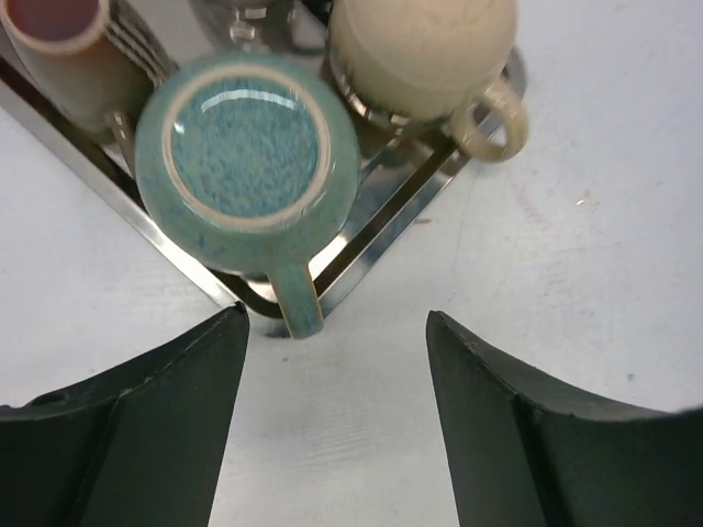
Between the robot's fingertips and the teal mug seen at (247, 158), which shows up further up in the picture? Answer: the teal mug seen at (247, 158)
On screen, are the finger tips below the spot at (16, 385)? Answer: no
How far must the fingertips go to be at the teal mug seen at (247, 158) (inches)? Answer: 3.2 in
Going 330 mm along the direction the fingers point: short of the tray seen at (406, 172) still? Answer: no
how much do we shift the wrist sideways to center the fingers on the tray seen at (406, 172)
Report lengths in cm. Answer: 4.0 cm to the right
